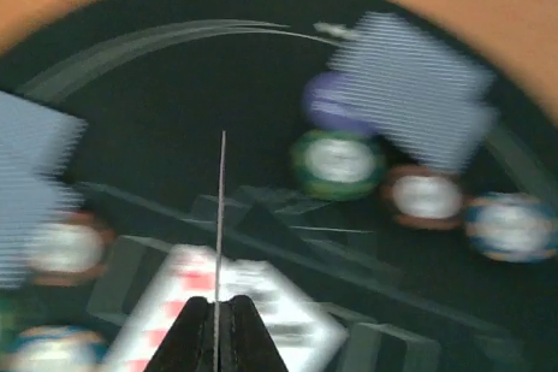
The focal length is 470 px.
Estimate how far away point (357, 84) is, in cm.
31.1
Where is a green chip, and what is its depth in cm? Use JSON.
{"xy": [338, 164], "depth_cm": 27.5}
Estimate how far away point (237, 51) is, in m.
0.321
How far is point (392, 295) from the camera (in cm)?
27.2
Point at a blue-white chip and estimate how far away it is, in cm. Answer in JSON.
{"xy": [509, 226], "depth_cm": 28.0}
